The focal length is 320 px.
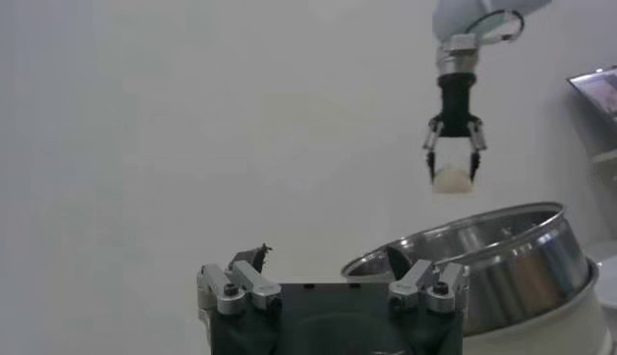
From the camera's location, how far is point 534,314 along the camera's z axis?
291mm

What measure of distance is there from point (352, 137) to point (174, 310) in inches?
21.96

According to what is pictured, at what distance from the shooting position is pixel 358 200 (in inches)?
30.46

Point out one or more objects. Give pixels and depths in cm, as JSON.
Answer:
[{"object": "steamer", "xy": [501, 260], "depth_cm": 29.9}]

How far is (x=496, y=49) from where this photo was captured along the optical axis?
975mm

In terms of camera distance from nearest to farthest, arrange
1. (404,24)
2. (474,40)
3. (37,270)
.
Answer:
(474,40), (37,270), (404,24)

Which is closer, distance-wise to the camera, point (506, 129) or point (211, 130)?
point (211, 130)

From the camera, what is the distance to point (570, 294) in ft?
0.991

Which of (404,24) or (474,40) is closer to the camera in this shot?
(474,40)

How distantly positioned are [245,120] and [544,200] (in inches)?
34.37

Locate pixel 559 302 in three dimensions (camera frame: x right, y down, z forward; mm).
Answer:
(236, 117, 297)

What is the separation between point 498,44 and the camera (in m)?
0.979

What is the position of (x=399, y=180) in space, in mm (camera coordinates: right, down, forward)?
(228, 5, 808)

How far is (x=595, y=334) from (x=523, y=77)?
2.985 ft

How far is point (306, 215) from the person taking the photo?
0.741 meters

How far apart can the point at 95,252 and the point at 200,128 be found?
0.330 m

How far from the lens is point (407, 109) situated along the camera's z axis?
845 mm

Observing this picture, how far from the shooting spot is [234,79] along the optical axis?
0.749 meters
